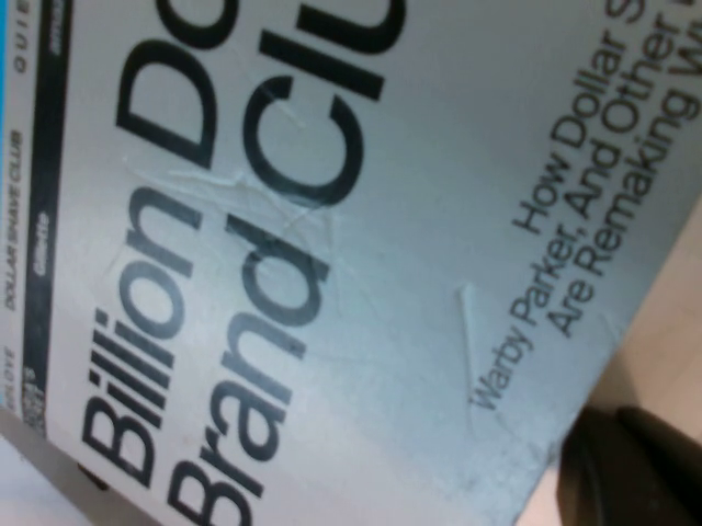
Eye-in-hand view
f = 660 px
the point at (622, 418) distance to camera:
110 mm
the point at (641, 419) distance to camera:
109 mm
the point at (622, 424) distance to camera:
106 mm
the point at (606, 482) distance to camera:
92 mm
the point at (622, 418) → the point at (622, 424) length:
4 mm
